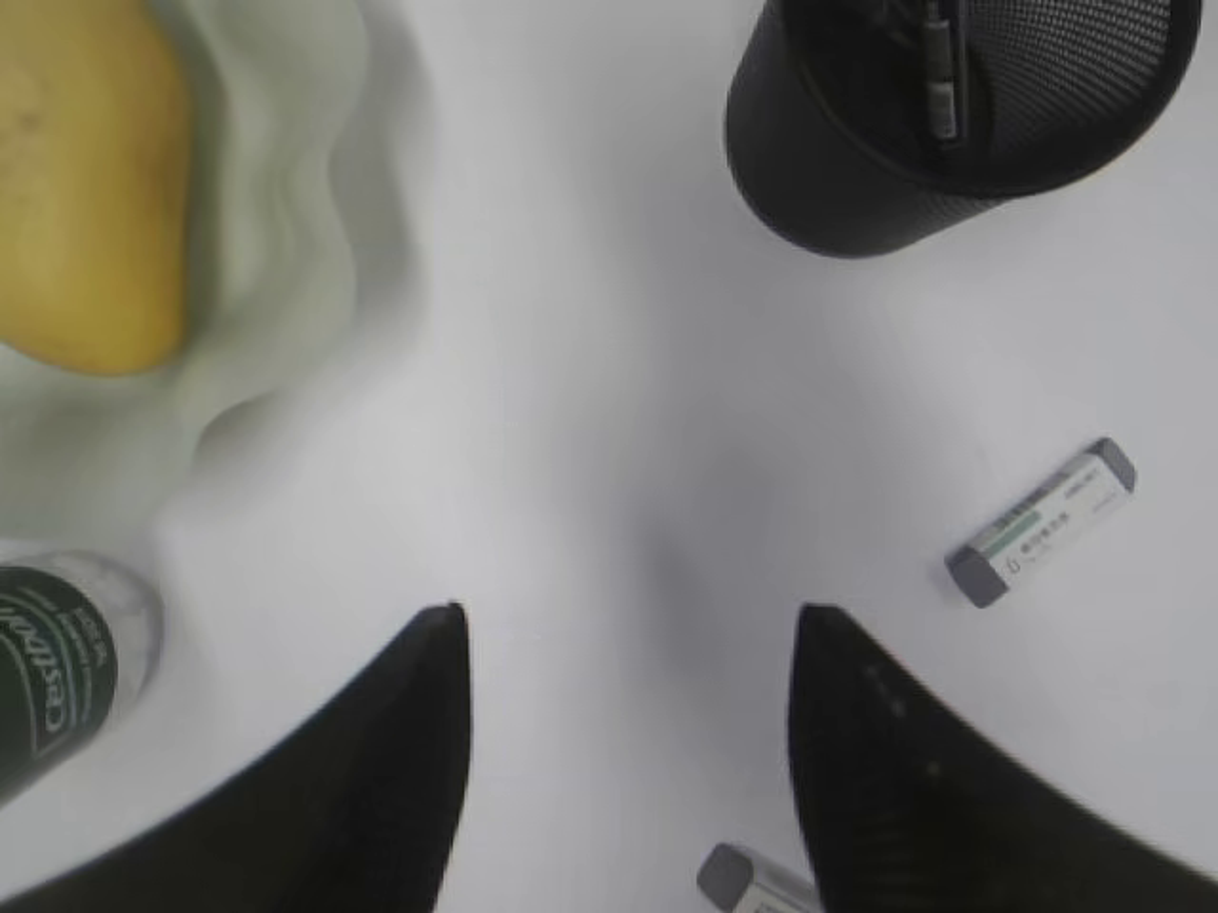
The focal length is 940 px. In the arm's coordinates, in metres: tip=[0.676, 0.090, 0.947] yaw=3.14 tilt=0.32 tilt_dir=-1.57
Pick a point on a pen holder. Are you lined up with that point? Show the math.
Pen holder: at (952, 115)
Going straight down, the gripper lands at: (619, 504)
Error right in the image ≈ 0.085 m
Error up in the image ≈ 0.106 m
Image right, in the arm's axes = (cos(yaw), sin(yaw)) = (cos(3.14), sin(3.14)) = (-1.000, 0.002)
Image up, in the arm's axes = (-sin(yaw), cos(yaw)) = (-0.002, -1.000)
Move = error right × image right + error up × image up = 0.085 × (-1.000, 0.002) + 0.106 × (-0.002, -1.000) = (-0.085, -0.106) m
New position = tip + move = (0.676, 0.090) + (-0.085, -0.106) = (0.591, -0.016) m
Distance to move = √((-0.085)² + (-0.106)²) = 0.136 m
Lined up (within 0.02 m)? 0.136 ≥ 0.02, so no
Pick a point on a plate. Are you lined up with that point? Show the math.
Plate: at (288, 250)
Going straight down, the gripper lands at: (619, 504)
Error right in the image ≈ -0.088 m
Error up in the image ≈ 0.071 m
Image right, in the arm's axes = (cos(yaw), sin(yaw)) = (cos(3.14), sin(3.14)) = (-1.000, 0.002)
Image up, in the arm's axes = (-sin(yaw), cos(yaw)) = (-0.002, -1.000)
Move = error right × image right + error up × image up = -0.088 × (-1.000, 0.002) + 0.071 × (-0.002, -1.000) = (0.088, -0.071) m
New position = tip + move = (0.676, 0.090) + (0.088, -0.071) = (0.764, 0.019) m
Distance to move = √(0.088² + (-0.071)²) = 0.113 m
Lined up (within 0.02 m)? 0.113 ≥ 0.02, so no
